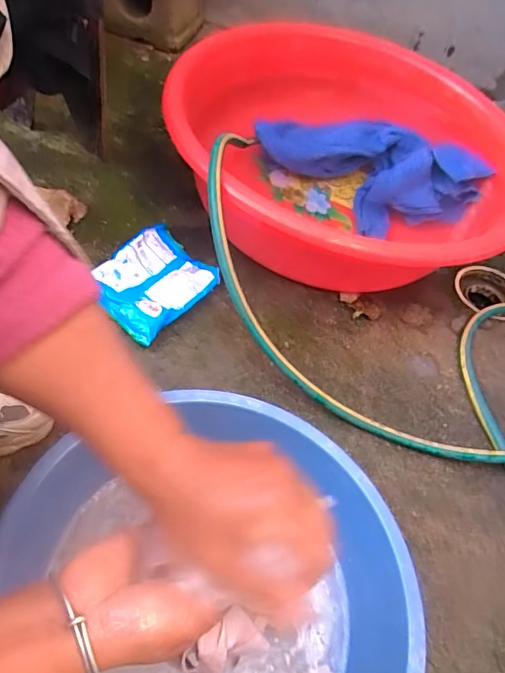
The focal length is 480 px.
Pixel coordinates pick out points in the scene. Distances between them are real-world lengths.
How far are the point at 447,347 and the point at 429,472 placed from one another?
218mm

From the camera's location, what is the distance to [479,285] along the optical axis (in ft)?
2.931

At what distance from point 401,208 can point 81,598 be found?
0.723 metres

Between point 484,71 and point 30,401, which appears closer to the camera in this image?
point 30,401

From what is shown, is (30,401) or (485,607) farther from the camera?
(485,607)

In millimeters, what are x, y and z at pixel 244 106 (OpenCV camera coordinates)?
(-23, -413, 915)

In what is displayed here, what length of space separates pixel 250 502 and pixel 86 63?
578mm

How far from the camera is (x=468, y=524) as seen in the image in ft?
2.042

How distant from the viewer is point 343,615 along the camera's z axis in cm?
49.0

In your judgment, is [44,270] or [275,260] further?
[275,260]

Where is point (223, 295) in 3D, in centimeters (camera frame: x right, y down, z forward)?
(-5.3, -6.1, 78.1)

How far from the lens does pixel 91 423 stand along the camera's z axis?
0.235 m

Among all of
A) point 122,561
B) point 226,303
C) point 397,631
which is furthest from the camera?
point 226,303

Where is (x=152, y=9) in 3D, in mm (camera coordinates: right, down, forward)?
(-205, -632, 972)

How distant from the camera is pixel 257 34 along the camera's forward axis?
83.4cm

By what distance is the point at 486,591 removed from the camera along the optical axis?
57.4cm

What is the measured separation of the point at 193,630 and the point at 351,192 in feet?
2.388

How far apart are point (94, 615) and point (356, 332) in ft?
2.053

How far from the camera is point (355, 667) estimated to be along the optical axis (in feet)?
1.530

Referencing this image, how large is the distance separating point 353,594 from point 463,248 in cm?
43.4

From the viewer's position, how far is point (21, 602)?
213 mm

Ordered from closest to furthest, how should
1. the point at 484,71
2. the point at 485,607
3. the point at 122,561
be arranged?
the point at 122,561 → the point at 485,607 → the point at 484,71

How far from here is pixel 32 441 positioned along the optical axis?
0.553m
